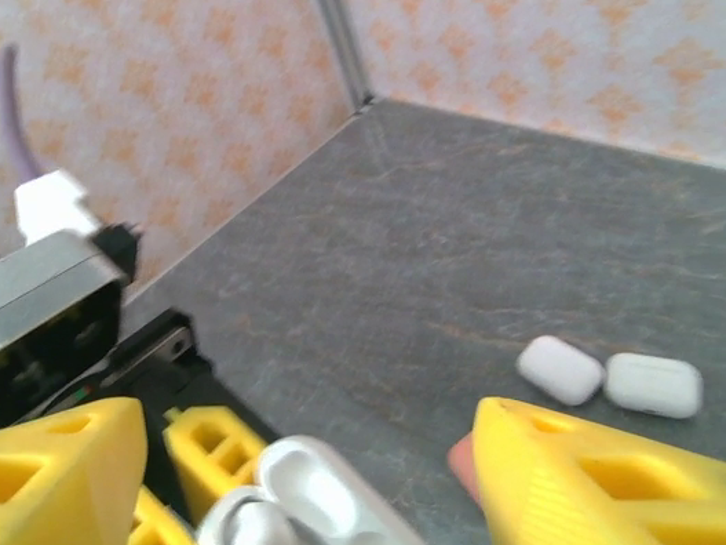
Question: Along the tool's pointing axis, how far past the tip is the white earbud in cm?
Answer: 2.0 cm.

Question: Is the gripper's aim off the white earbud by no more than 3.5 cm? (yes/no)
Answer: No.

